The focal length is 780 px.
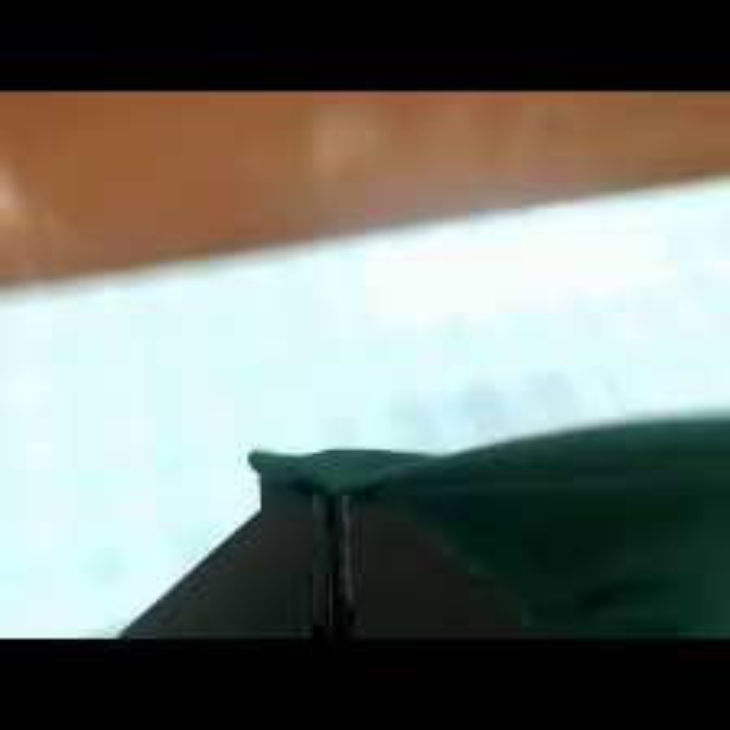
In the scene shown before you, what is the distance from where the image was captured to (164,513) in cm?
67.4

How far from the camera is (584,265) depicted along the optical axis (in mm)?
850

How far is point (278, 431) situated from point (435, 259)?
0.265m

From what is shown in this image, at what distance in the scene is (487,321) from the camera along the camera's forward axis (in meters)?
0.805

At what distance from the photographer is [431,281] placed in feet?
2.710

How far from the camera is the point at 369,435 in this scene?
729 millimetres

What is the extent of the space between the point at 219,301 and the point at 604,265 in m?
0.416

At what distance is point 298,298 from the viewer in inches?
31.65

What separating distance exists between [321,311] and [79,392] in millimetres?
246

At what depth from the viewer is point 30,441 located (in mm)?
693

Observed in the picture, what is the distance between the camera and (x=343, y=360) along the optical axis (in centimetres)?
76.8

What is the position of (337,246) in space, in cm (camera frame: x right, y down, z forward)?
(-0.3, -14.1, 83.9)

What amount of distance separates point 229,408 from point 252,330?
0.293 feet

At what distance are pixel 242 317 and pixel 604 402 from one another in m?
0.366

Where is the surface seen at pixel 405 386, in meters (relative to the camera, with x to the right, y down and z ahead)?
(0.063, 0.008, 0.760)

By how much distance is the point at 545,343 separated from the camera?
796 mm

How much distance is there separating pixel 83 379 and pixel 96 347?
39 millimetres

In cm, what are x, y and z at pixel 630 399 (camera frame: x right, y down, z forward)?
(28.6, 2.1, 77.1)
